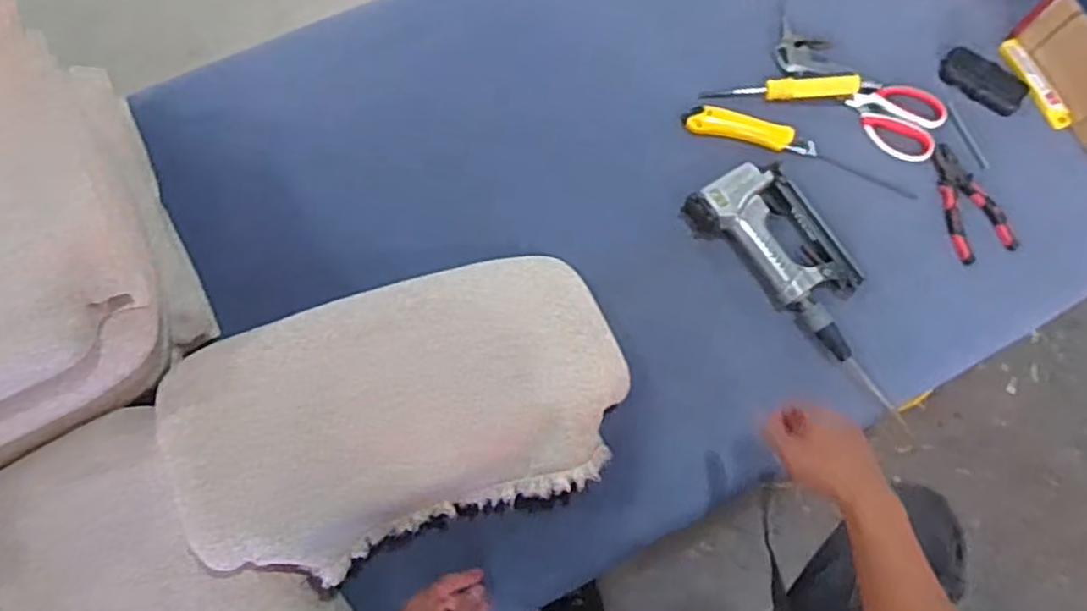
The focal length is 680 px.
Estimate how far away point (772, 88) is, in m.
0.83
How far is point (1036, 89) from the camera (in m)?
0.86
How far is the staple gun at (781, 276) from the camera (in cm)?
78.9
